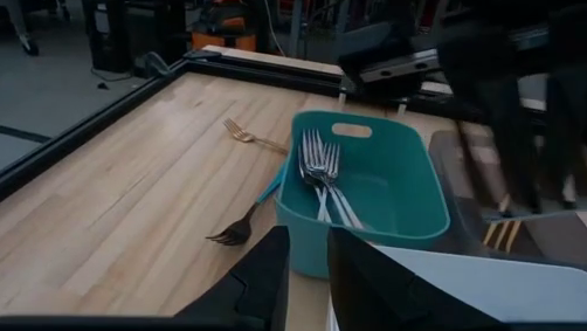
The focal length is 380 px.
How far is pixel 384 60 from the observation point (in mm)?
217

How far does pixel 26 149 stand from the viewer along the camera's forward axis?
1915 millimetres

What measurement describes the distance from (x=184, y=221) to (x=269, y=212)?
9.2 centimetres

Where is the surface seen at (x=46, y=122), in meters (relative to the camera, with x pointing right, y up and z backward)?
(-1.466, 0.257, -2.182)

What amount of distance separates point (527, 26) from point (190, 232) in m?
0.32

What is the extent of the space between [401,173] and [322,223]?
191 mm

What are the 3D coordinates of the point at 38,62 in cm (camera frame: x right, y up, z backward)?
(-206.2, 83.1, -298.5)

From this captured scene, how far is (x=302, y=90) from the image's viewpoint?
72.6 cm

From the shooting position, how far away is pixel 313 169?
17.57 inches

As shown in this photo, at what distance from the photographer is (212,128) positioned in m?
0.57

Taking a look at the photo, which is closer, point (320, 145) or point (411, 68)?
point (411, 68)

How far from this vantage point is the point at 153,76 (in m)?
0.68

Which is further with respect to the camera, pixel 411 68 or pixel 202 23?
pixel 202 23

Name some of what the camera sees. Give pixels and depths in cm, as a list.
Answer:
- teal tray (370,191): 46.7 cm
- gold fork (247,135): 55.6 cm

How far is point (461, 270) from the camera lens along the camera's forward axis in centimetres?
27.5

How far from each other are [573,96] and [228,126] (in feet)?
1.52

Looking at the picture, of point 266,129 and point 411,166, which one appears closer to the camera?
point 411,166

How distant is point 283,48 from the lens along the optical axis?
3.13 m
